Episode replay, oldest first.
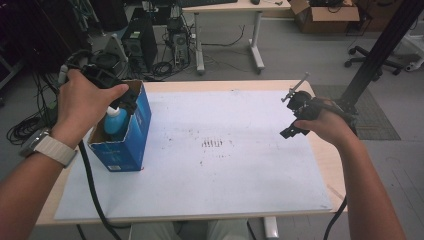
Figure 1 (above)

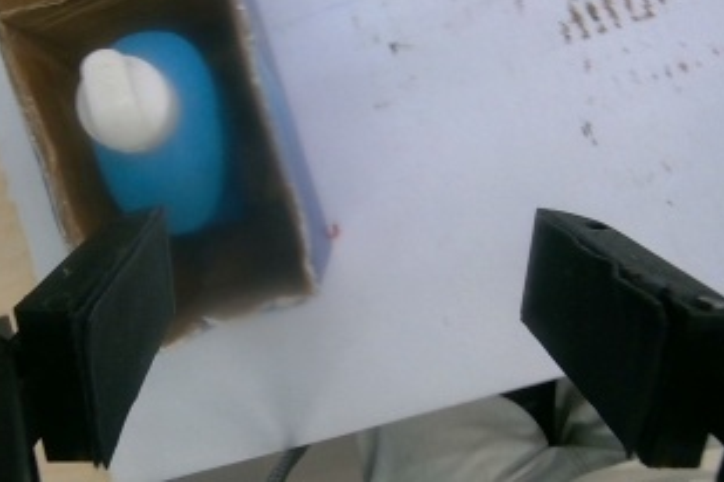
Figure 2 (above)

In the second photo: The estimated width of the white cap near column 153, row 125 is 0.034 m.
